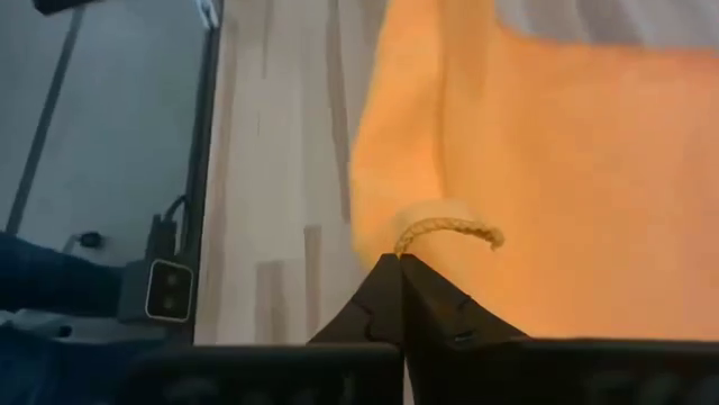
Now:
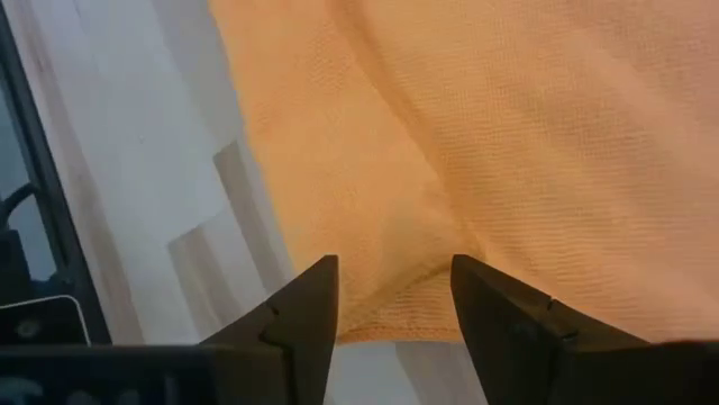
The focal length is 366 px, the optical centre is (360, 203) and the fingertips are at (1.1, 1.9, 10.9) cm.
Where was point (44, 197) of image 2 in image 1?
[190, 207]
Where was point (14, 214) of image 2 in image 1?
[175, 214]
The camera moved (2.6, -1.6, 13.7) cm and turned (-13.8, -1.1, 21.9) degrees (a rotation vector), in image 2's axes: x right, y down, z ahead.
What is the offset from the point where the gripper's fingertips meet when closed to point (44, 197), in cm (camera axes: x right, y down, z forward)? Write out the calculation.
In image 1: (190, 207)
Lens distortion: small
Corrected for the turn = (190, 207) rotated by (13.8, 1.1, -21.9) degrees = (195, 183)
Disparity in x = 195 - 44 = 151 px
Pixels from centre = 195 - 360 = -165 px
Depth = (focal length × move right - pixels from centre × move ahead) / disparity = (366 × 2.6 - (-165) × 13.7) / 151 = (951.6 - (-2260.5)) / 151 = 3212.1 / 151 = 21.3 cm
Right of the camera ≈ -18.7 cm
Down from the camera ≈ -0.4 cm
Offset = (right, down, depth) - fingertips = (-18.7, -0.4, 21.3) - (1.1, 1.9, 10.9) = (-19.8, -2.3, 10.4) cm
If I closed now, would that point be between the fingertips? no
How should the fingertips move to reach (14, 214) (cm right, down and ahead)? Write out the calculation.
In image 1: (175, 214)
Lens distortion: small
Corrected for the turn = (175, 214) rotated by (13.8, 1.1, -21.9) degrees = (184, 194)
Disparity in x = 184 - 14 = 170 px
Pixels from centre = 184 - 360 = -176 px
Depth = (focal length × move right - pixels from centre × move ahead) / disparity = (366 × 2.6 - (-176) × 13.7) / 170 = (951.6 - (-2411.2)) / 170 = 3362.8 / 170 = 19.8 cm
Right of the camera ≈ -19.0 cm
Down from the camera ≈ 0.6 cm
Offset = (right, down, depth) - fingertips = (-19.0, 0.6, 19.8) - (1.1, 1.9, 10.9) = (-20.1, -1.3, 8.9) cm
If I closed now, would that point be between the fingertips? no
